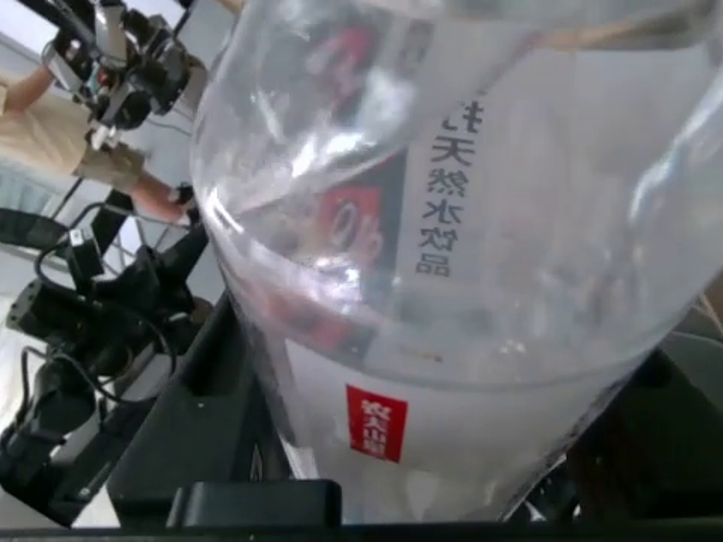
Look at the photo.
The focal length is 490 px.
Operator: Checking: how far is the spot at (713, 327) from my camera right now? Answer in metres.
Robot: Maybe 0.906 m.
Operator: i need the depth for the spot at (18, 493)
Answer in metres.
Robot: 0.476 m, roughly.
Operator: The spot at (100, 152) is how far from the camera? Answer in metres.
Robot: It's 1.467 m away.
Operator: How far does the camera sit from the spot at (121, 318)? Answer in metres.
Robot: Its depth is about 0.484 m.
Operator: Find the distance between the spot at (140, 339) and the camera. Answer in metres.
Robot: That's 0.494 m.
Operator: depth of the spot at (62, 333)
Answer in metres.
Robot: Its depth is about 0.461 m.
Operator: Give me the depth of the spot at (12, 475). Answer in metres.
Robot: The depth is 0.475 m.
